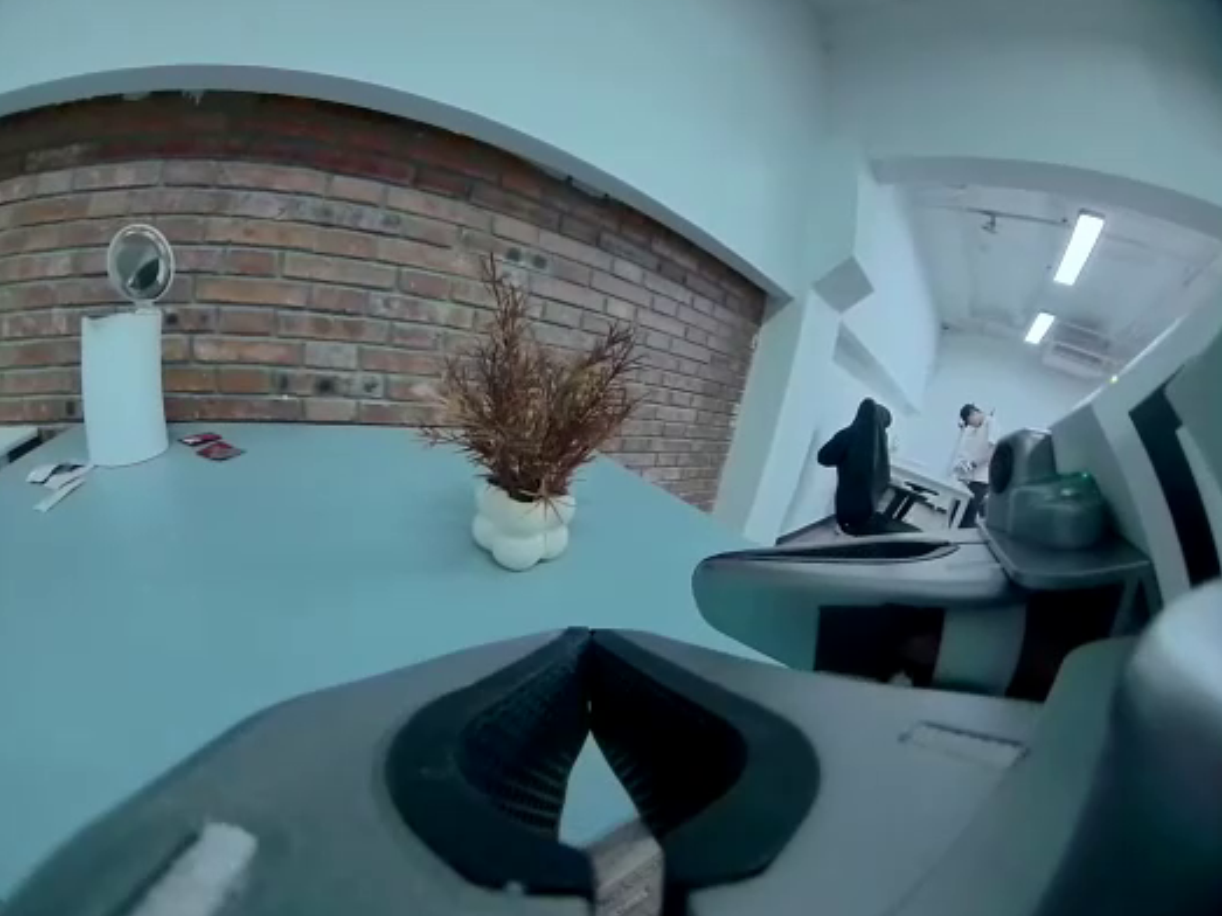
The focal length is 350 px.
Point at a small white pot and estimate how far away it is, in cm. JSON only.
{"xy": [522, 536], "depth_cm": 33.0}
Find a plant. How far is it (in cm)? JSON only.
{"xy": [526, 412], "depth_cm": 28.3}
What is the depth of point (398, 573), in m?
0.293
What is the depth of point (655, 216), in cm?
84.4
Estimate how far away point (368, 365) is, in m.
0.661
